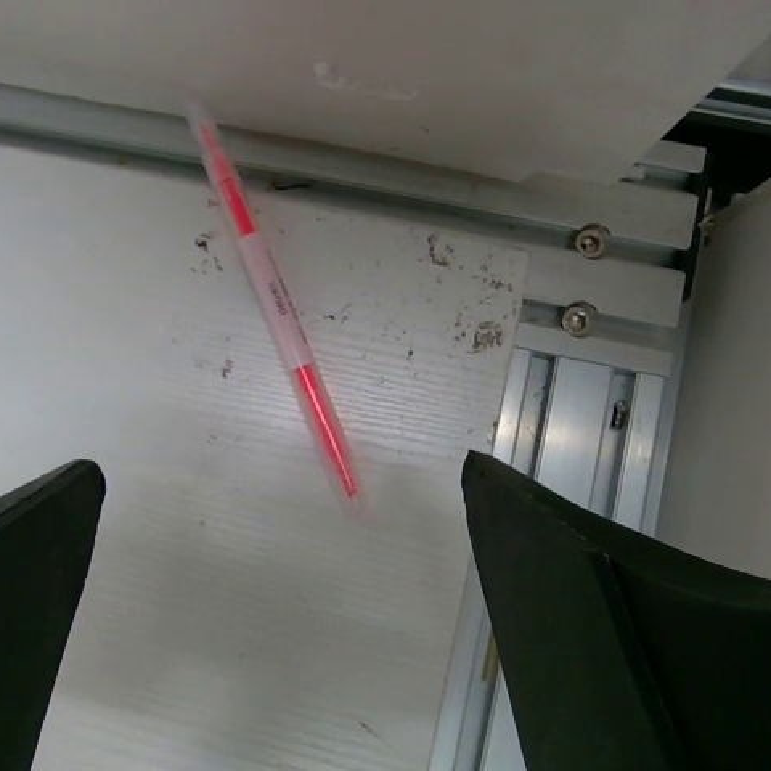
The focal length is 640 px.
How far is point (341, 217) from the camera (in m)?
0.223
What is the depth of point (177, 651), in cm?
21.2
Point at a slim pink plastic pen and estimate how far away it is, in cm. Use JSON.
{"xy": [273, 305], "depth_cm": 21.8}
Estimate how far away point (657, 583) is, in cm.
7.4
